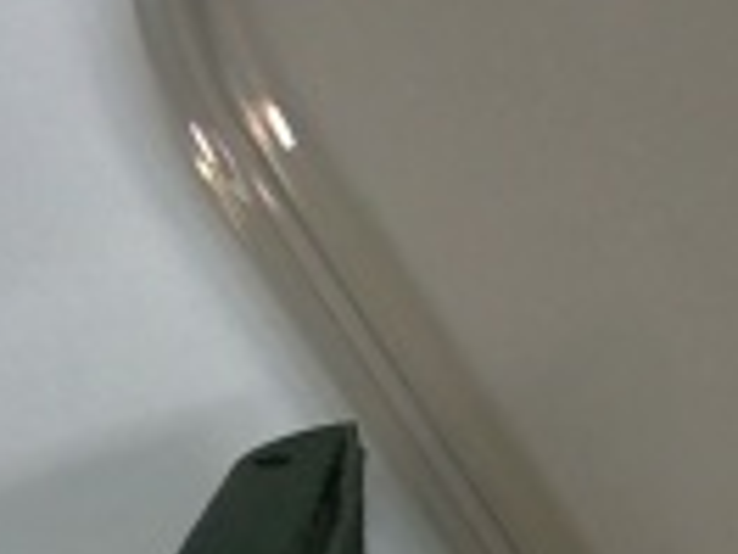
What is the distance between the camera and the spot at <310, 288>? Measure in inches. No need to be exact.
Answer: 5 in.
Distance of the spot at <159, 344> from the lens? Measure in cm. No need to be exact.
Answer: 12 cm.
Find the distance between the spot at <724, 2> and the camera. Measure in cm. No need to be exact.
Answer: 17 cm.
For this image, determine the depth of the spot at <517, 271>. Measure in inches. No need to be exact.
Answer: 5 in.
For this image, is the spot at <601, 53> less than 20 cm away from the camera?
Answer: Yep.
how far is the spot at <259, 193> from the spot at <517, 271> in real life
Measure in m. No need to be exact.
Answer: 0.03 m.
